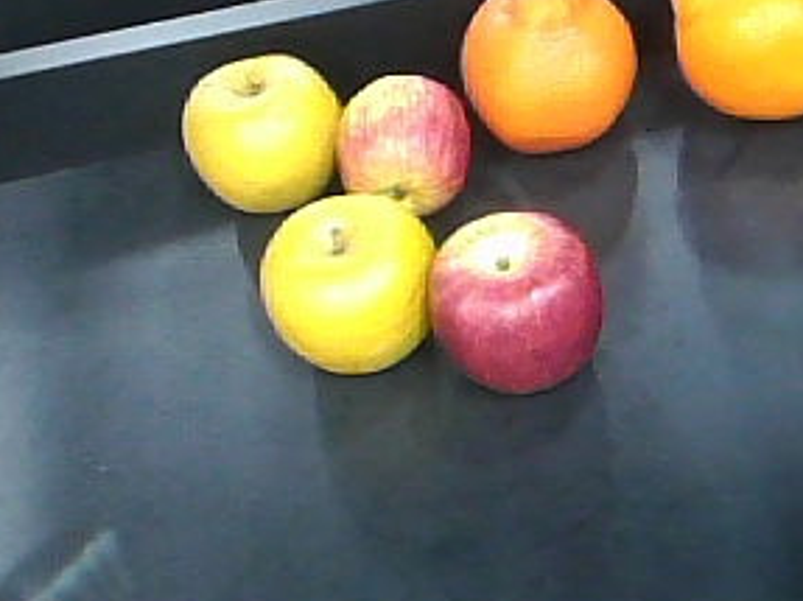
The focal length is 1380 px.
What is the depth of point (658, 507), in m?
0.57
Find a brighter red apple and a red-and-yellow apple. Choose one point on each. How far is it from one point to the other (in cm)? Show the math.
Brighter red apple: pixel (519, 303), depth ~ 58.3 cm
Red-and-yellow apple: pixel (407, 132), depth ~ 67.6 cm
Difference across the image ~ 10.0 cm
Depth difference = 67.6 - 58.3 = 9.3 cm
Straight-line distance = sqrt(difference across the image**2 + depth difference**2) = sqrt(10.0**2 + 9.3**2) = 13.7 cm
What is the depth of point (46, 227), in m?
0.75
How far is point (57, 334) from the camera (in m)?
0.69
